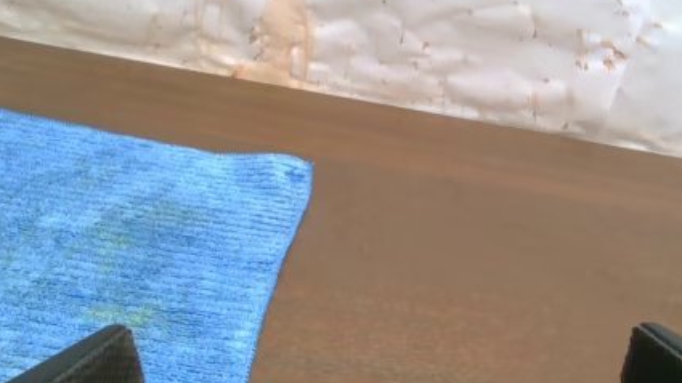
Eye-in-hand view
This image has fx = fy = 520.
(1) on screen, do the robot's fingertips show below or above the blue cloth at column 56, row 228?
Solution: Below.
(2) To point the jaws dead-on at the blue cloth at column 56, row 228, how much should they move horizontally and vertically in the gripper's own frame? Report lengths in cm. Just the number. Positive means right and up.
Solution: -22.4, -12.0
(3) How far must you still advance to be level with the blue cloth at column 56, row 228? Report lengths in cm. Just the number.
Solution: 20.8
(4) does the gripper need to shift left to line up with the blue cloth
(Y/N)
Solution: Y.
